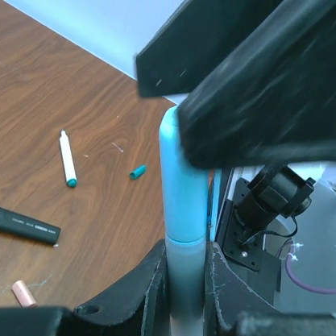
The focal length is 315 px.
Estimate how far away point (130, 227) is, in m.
0.445
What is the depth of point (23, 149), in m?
0.438
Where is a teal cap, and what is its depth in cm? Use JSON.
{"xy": [137, 171], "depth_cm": 50.7}
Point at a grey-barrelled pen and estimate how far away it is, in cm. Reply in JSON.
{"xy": [186, 306], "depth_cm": 12.3}
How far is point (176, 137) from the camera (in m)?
0.085
